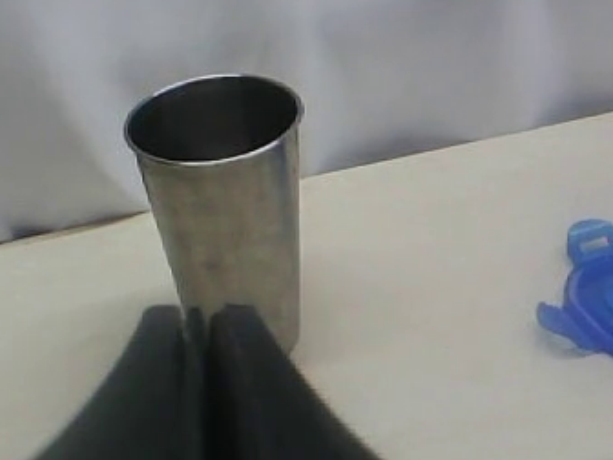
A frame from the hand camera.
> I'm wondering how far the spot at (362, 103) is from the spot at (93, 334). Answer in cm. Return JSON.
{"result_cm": 25.0}
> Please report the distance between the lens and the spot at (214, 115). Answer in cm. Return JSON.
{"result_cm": 50.3}
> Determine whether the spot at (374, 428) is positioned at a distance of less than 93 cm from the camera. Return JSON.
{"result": true}
